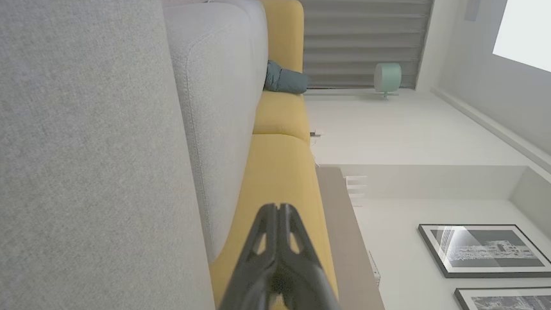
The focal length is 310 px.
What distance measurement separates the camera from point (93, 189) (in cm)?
20.8

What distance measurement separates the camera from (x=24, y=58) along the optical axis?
0.16 meters

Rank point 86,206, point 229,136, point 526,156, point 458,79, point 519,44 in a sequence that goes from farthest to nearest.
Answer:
point 458,79, point 519,44, point 526,156, point 229,136, point 86,206

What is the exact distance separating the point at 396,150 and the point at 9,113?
2.39 metres

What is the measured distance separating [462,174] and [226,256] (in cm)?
189.8

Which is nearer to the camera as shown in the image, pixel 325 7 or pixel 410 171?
pixel 410 171

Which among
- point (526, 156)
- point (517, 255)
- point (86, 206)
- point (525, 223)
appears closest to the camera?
point (86, 206)

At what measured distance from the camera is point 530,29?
8.073ft

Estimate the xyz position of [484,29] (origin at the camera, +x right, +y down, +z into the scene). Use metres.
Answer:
(1.939, -1.166, 2.969)

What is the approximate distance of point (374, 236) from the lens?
1.86 meters

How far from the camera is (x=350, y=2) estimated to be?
346.3cm

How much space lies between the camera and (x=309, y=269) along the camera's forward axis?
7.5 cm

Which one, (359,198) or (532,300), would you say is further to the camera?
(359,198)

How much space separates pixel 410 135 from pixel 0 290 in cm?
273.1

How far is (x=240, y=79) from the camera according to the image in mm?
1047

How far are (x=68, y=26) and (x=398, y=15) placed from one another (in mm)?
3888

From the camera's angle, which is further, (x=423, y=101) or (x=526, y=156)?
(x=423, y=101)

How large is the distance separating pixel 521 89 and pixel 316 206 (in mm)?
2303

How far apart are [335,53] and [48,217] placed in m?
3.81

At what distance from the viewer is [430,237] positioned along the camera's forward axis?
1.80 metres

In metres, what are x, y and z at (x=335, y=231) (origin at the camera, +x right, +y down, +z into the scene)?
(0.293, 0.372, 1.499)

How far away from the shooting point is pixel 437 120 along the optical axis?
2.88m

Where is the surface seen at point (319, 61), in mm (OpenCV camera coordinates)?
(503, -1064, 3735)
